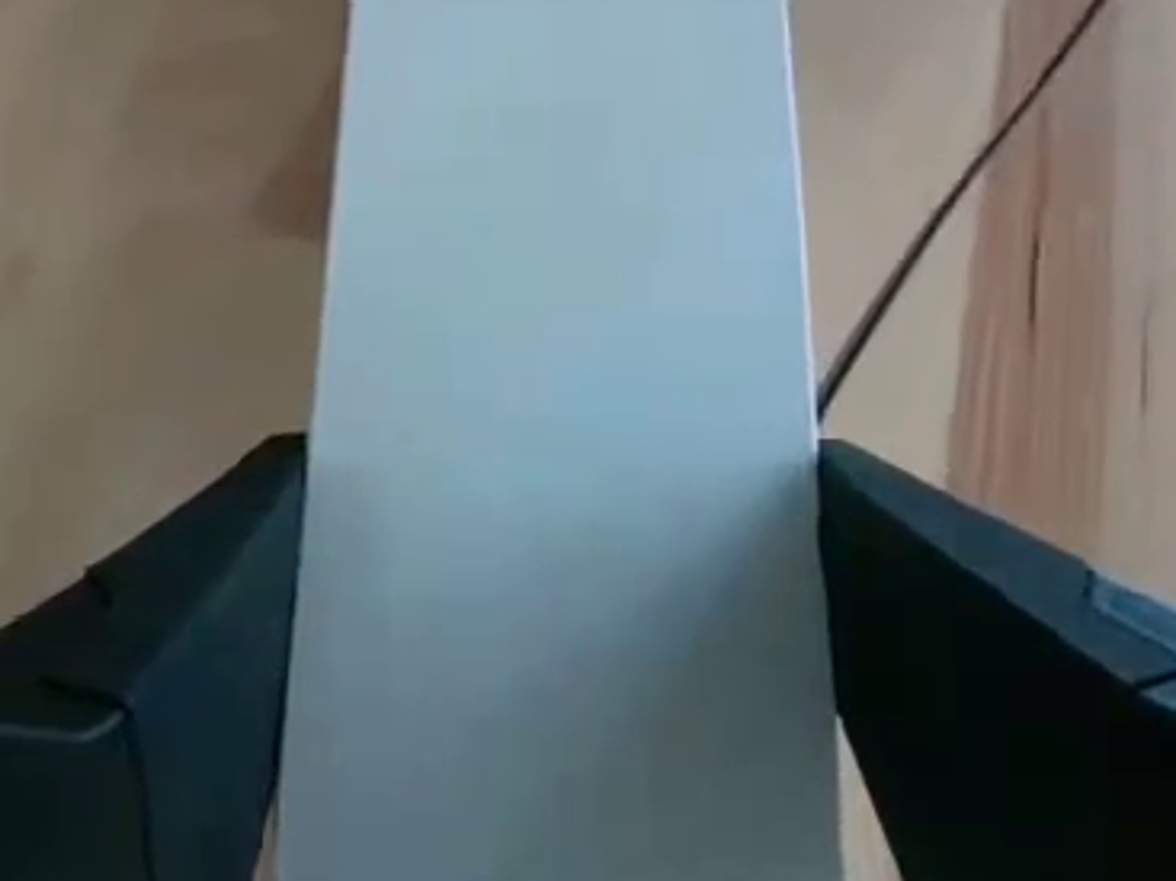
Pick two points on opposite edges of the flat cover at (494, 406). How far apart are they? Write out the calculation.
Actual size: about 4.4 cm
Edges: (315, 406), (809, 406)
Size in pixels = 809 - 315 = 494 px
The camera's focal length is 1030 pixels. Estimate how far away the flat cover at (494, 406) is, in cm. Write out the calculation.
Depth = focal length * actual size / size in pixels = 1030 * 4.4 / 494 = 9.2 cm
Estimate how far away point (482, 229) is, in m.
0.097
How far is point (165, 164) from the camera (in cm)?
15.9
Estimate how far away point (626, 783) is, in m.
0.081
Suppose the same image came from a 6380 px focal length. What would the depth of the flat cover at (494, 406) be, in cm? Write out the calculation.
Depth = focal length * actual size / size in pixels = 6380 * 4.4 / 494 = 56.8 cm
